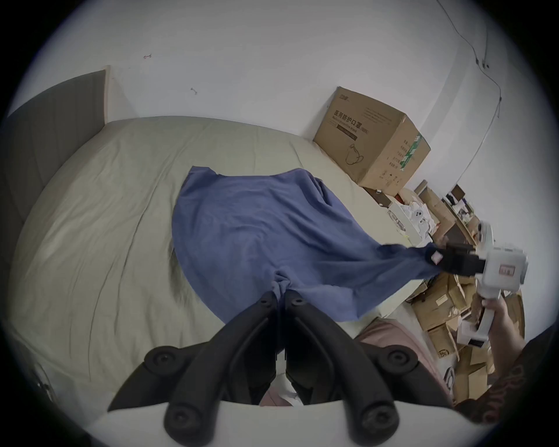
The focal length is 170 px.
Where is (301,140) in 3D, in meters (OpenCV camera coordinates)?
(0.149, -0.577, 1.044)

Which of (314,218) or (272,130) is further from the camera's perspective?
(272,130)

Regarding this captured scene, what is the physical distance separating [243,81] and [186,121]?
0.408m

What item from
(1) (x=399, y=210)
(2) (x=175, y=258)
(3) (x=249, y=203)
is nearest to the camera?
(2) (x=175, y=258)

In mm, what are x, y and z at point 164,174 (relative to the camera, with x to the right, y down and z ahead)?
(-324, -139, 378)

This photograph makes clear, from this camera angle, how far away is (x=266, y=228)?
353 mm

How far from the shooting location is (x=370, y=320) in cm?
31.3

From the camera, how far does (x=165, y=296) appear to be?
0.681 ft

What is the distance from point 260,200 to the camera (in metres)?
0.404

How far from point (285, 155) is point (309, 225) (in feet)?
1.592

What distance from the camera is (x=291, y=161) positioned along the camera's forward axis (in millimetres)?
711

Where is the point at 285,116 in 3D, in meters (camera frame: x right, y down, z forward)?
(0.041, -0.749, 0.992)

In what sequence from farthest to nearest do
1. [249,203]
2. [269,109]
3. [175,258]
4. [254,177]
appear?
[269,109], [254,177], [249,203], [175,258]

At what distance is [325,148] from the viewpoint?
109.1cm

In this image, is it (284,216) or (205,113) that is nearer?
(284,216)

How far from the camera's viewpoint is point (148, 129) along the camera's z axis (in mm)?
530

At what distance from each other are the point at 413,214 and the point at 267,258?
866 mm

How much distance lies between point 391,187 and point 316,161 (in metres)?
0.597

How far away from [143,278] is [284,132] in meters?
1.161

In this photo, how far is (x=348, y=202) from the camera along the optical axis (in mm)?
649

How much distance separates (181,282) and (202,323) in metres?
0.076

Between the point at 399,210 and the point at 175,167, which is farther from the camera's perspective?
the point at 399,210

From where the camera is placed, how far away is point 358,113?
2.627ft
